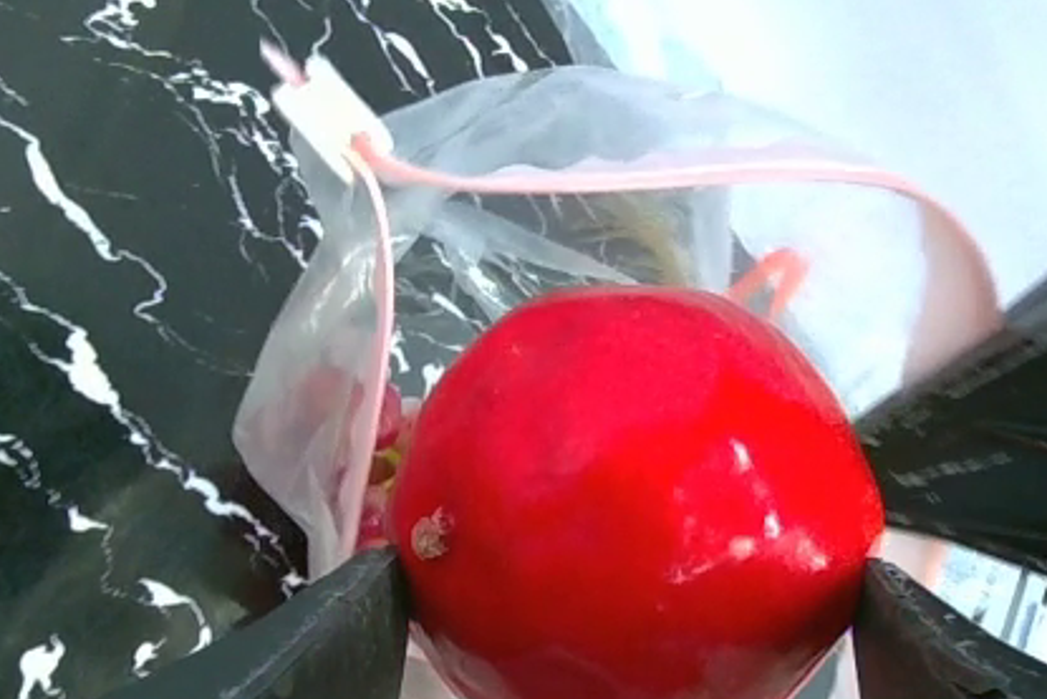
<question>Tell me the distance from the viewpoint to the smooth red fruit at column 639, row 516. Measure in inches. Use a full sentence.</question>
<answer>From where the picture was taken, the smooth red fruit at column 639, row 516 is about 4.9 in away.</answer>
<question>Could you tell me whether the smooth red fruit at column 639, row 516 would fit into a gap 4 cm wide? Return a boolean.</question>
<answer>false</answer>
